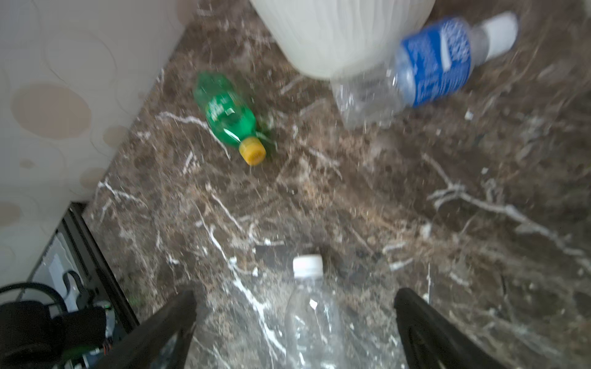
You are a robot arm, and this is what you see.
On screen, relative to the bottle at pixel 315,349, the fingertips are higher.
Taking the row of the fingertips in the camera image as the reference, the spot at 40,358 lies below it.
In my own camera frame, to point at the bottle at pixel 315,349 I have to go down.
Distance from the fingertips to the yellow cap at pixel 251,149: 20.3 cm.
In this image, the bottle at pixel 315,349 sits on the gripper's right.
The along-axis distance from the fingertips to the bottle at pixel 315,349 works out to 6.2 cm.
